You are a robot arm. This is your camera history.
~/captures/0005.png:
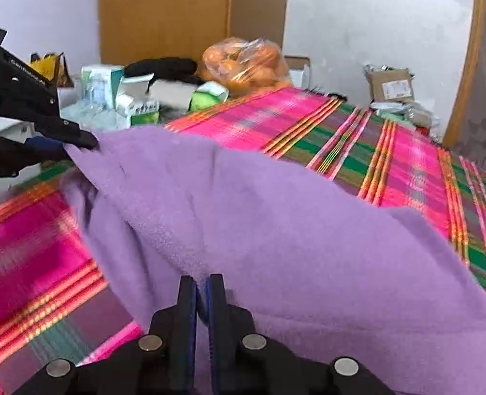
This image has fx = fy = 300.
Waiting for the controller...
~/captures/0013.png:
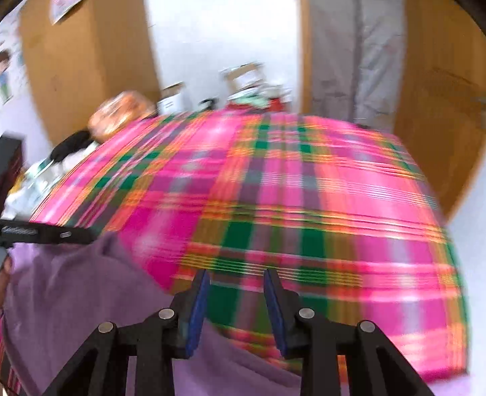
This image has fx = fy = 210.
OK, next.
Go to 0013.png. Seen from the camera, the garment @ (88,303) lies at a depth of 5.3 inches.
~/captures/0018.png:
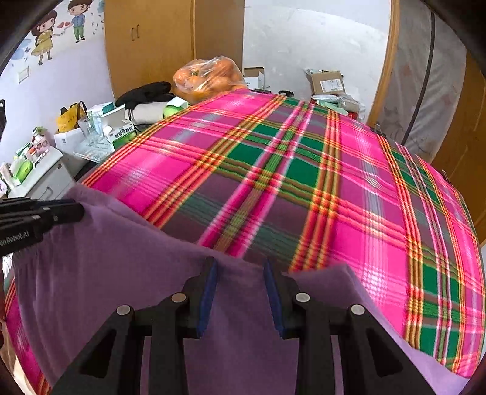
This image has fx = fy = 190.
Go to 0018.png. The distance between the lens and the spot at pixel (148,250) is 5.0 inches.
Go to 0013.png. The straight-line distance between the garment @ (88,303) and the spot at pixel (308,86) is 55.1 inches.
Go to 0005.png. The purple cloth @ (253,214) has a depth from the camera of 8.7 inches.
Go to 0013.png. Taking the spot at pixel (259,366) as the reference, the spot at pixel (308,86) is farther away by 40.5 inches.
